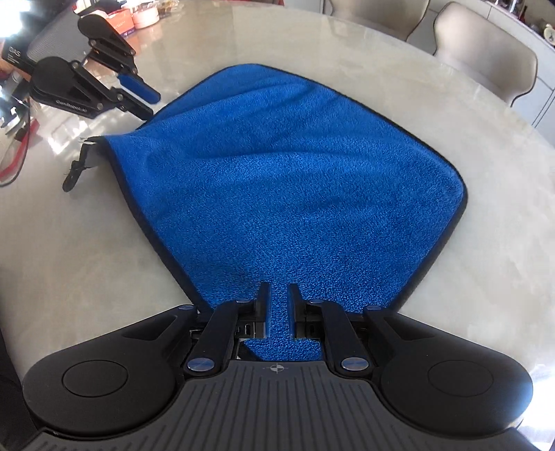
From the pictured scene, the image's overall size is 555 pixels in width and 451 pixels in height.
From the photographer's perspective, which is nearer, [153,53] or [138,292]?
[138,292]

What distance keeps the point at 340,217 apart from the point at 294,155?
0.079 metres

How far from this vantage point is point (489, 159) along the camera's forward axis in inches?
10.51

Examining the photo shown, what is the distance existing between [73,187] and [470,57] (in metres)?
1.230

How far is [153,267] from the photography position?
203 mm

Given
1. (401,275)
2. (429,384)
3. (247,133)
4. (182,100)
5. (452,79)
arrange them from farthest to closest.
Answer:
(452,79) > (182,100) > (247,133) > (401,275) > (429,384)

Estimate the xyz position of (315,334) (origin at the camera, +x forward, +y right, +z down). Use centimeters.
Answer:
(9.1, 1.3, 3.8)

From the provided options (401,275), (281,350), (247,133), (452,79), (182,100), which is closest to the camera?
(281,350)

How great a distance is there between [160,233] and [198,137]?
11.9 cm

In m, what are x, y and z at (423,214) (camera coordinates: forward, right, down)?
(0.220, 0.134, -0.016)

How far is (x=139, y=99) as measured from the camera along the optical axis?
9.64 inches

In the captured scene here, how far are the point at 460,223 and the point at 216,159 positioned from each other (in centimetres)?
25.7

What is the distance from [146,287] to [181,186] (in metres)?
0.100

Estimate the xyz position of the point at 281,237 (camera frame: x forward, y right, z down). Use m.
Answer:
(0.211, 0.000, 0.004)

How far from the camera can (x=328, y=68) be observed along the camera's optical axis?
345 millimetres

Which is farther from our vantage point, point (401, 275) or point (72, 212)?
point (72, 212)

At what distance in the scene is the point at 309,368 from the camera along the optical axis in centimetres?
5.6

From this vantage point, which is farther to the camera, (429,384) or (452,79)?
(452,79)

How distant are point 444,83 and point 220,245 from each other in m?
0.474

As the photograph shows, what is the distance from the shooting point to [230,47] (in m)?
0.389

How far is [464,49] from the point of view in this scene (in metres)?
0.617

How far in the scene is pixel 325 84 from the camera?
32.1cm

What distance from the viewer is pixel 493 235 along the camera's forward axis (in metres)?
0.215
